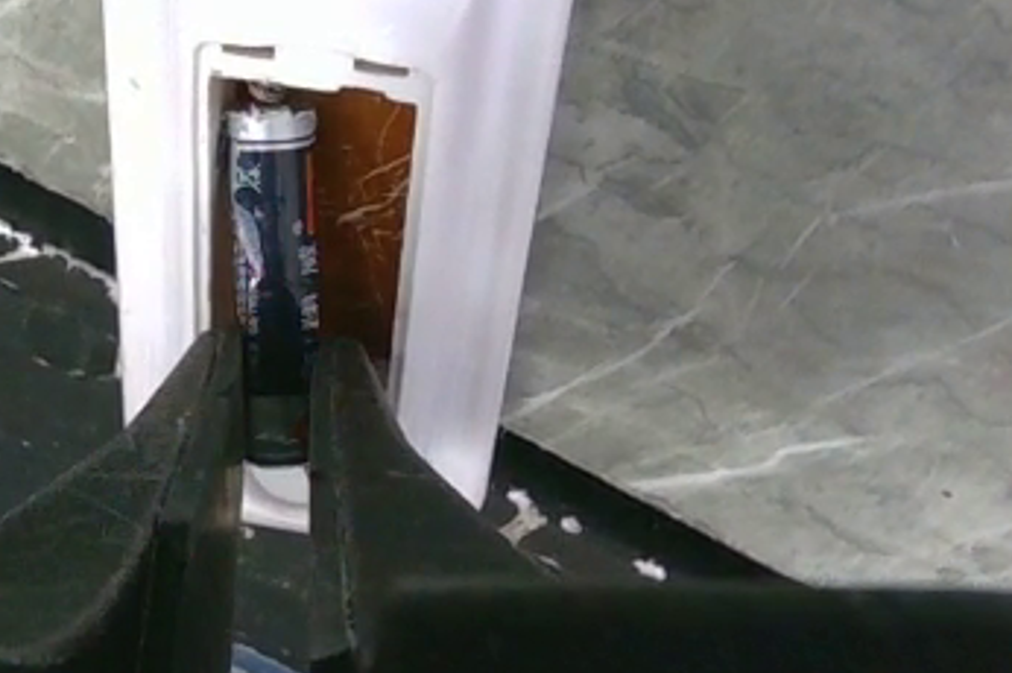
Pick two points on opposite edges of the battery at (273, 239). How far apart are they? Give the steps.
Actual size ≈ 4.2 cm
Endpoints: (269, 88), (280, 463)
Size in pixels = √((280 − 269)² + (463 − 88)²) = 375 px
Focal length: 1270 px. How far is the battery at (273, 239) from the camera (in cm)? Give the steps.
Depth = focal length × actual size ÷ size in pixels = 1270 × 4.2 ÷ 375 = 14.2 cm
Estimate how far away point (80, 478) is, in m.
0.098
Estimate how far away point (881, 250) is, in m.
0.152
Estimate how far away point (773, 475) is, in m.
0.175
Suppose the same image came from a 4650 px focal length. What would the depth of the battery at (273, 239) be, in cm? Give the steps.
Depth = focal length × actual size ÷ size in pixels = 4650 × 4.2 ÷ 375 = 52.1 cm
